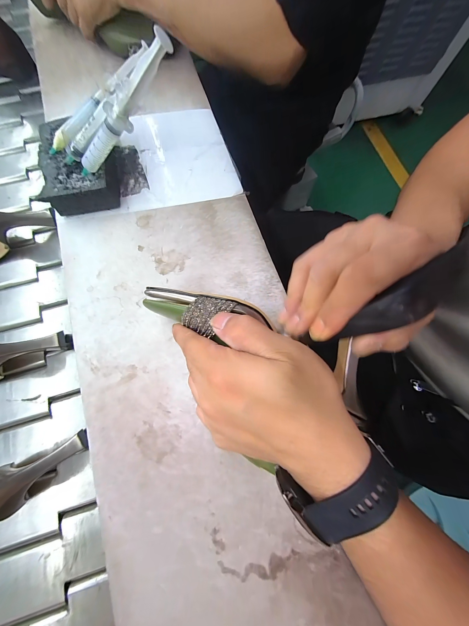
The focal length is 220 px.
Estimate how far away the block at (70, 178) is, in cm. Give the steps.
Opposite edges: (65, 118), (65, 216)
True size: about 12.8 cm
Size in pixels = 216 - 118 = 98 px
Depth = focal length * true size / size in pixels = 220 * 12.8 / 98 = 28.7 cm
